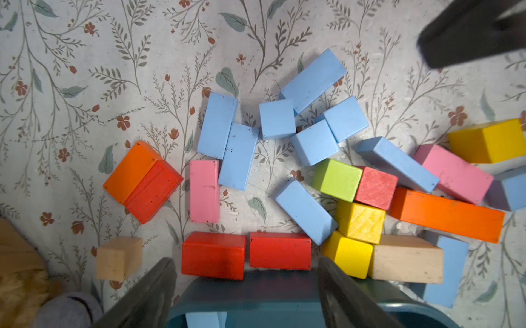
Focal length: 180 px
- how far away is the tan cube seen at (119, 255) from the camera in this shot
[cm] Roughly is fine.
- About 17 centimeters.
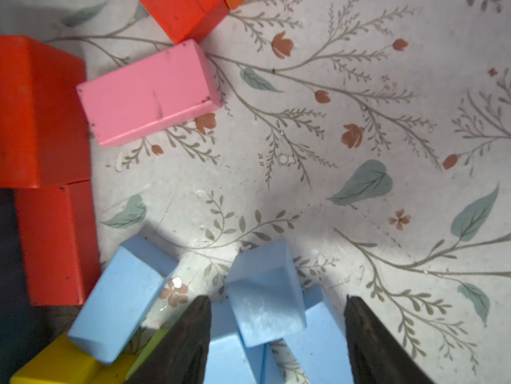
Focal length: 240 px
- how far away is the blue cube seen at (317, 345) from the camera in this shot
[cm] Roughly is fine.
- About 12 centimeters.
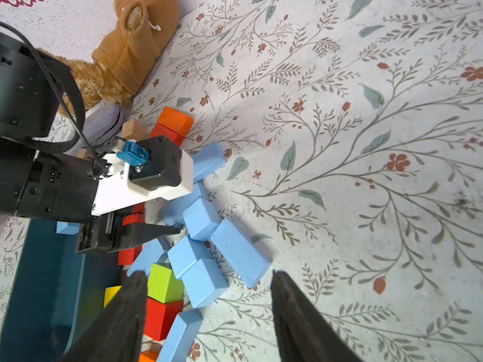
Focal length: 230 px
- how far away is the light-blue block seen at (244, 256) from the camera in this shot
[cm] Roughly is fine.
- About 22 centimeters.
